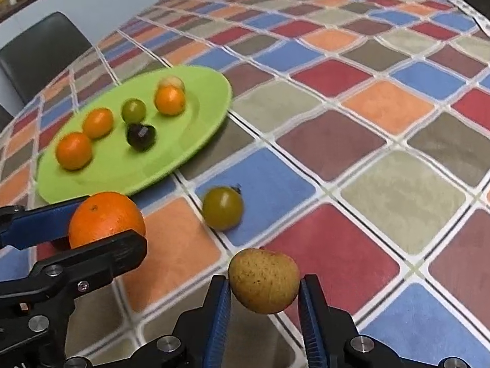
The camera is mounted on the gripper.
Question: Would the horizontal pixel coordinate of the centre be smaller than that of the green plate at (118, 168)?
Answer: No.

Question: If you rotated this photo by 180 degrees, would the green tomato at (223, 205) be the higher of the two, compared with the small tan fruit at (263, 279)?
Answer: No.

